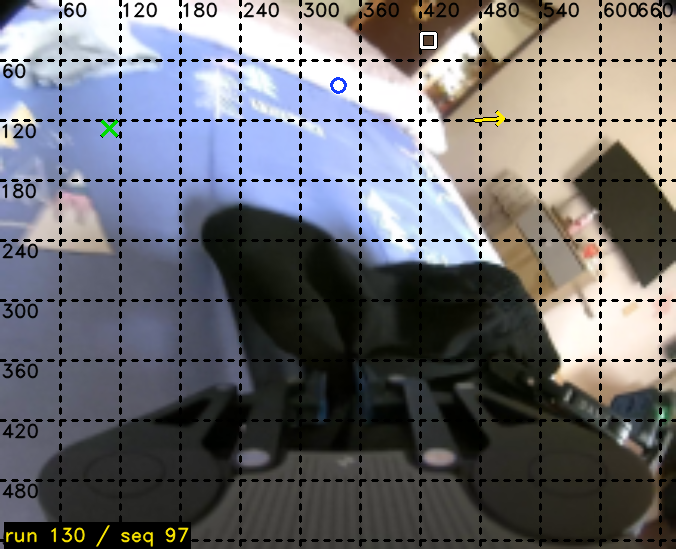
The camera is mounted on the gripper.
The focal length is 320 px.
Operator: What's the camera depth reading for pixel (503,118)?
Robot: 1692 millimetres.
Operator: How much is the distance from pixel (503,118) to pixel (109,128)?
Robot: 2196 millimetres.
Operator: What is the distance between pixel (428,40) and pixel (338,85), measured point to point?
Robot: 2231 millimetres.
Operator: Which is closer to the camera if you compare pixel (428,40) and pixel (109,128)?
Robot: Pixel (109,128).
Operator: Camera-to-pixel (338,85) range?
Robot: 746 millimetres.
